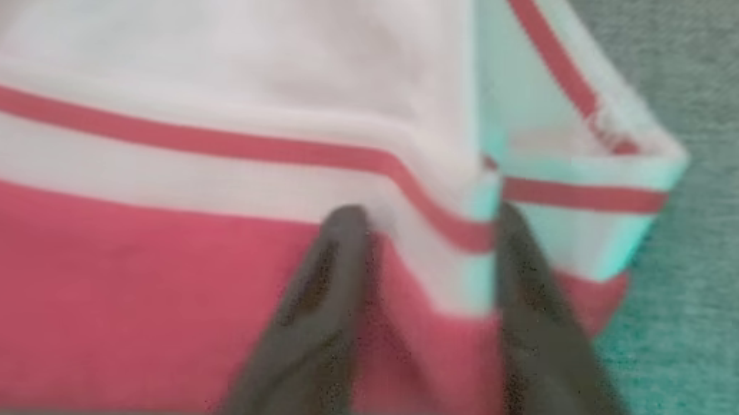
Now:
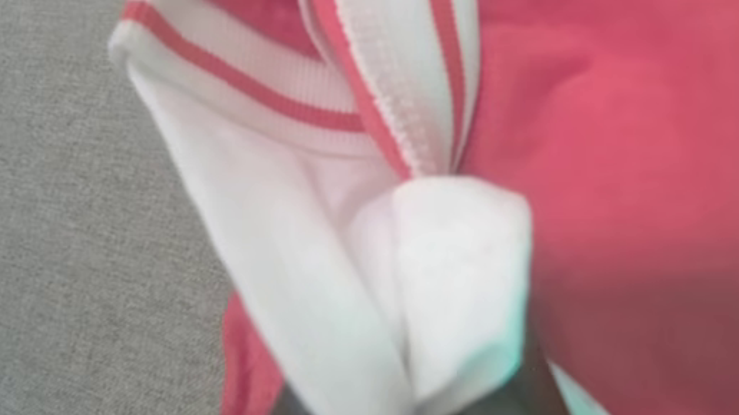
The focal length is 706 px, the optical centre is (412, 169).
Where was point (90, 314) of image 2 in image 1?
out of view
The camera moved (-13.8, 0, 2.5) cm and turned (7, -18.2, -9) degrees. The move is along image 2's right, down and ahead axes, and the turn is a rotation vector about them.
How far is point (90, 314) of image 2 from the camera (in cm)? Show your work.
Same point in image 1: out of view, so can't triangulate
Depth by eye: about 17.5 cm
